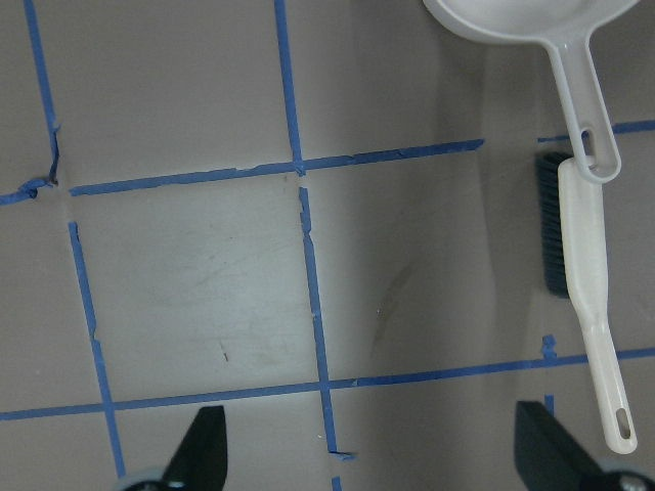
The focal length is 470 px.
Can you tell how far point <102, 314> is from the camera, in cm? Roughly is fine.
51 centimetres.

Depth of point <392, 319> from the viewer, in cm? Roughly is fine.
50 centimetres.

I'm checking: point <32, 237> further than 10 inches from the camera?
Yes.

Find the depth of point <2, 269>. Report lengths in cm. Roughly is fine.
50 centimetres.

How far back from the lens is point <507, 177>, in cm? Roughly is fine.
47 centimetres.

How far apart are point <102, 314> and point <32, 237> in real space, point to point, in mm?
107 millimetres.

